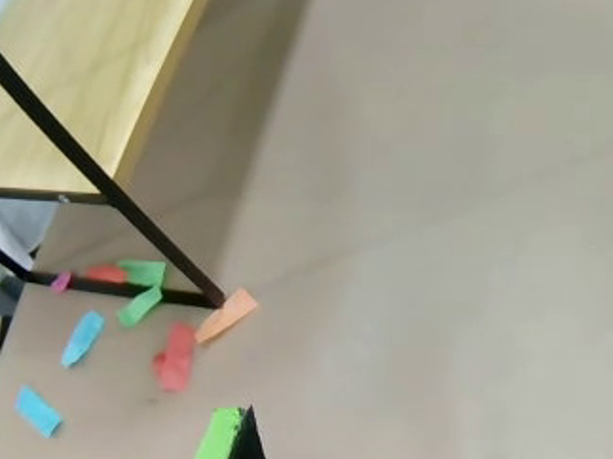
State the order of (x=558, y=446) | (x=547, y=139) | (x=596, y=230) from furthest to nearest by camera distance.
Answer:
(x=547, y=139)
(x=596, y=230)
(x=558, y=446)

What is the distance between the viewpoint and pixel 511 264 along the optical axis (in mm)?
453

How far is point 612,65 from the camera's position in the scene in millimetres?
505

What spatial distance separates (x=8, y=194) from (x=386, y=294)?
260 mm

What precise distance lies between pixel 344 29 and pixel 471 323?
0.307 meters

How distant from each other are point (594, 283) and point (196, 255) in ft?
0.978

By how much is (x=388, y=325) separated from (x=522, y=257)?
0.103 metres

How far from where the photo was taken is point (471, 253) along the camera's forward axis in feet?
1.530

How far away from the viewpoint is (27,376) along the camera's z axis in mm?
535

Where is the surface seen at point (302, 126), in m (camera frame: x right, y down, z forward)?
(-0.004, -0.085, 0.569)

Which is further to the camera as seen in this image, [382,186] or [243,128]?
[243,128]

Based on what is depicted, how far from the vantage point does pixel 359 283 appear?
0.482 metres

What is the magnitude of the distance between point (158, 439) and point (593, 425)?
0.294 metres

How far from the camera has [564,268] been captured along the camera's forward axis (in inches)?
17.30

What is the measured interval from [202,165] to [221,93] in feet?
0.259

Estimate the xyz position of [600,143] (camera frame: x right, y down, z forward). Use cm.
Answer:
(21.6, -6.4, 47.5)

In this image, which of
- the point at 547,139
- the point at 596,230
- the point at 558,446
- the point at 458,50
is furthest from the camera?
the point at 458,50

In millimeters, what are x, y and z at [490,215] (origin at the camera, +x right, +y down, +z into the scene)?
(130, -10, 476)

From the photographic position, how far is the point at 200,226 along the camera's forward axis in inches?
21.70

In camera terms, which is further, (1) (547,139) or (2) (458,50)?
(2) (458,50)

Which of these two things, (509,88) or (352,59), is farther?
(352,59)

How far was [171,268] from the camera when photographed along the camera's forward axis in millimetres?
540

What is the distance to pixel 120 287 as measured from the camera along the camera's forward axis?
0.544 metres
